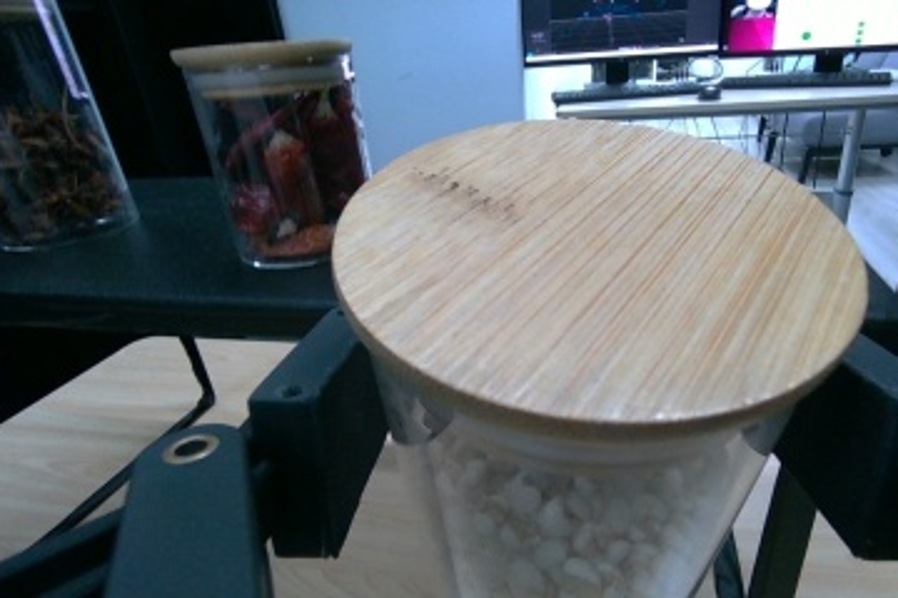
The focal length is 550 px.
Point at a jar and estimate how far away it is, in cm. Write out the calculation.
Location: (270, 88)
Opposite edges: (260, 44), (295, 265)
Size in pixels = sqrt((295 - 260)**2 + (265 - 44)**2) = 224 px
Actual size ~ 6.8 cm
Depth = focal length * actual size / size in pixels = 550 * 6.8 / 224 = 16.7 cm
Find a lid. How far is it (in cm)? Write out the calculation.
Location: (602, 280)
Opposite edges: (337, 280), (864, 280)
Size in pixels = 864 - 337 = 527 px
Actual size ~ 6.2 cm
Depth = focal length * actual size / size in pixels = 550 * 6.2 / 527 = 6.5 cm
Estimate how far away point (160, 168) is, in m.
1.304
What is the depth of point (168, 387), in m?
0.438
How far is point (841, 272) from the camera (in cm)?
6.5
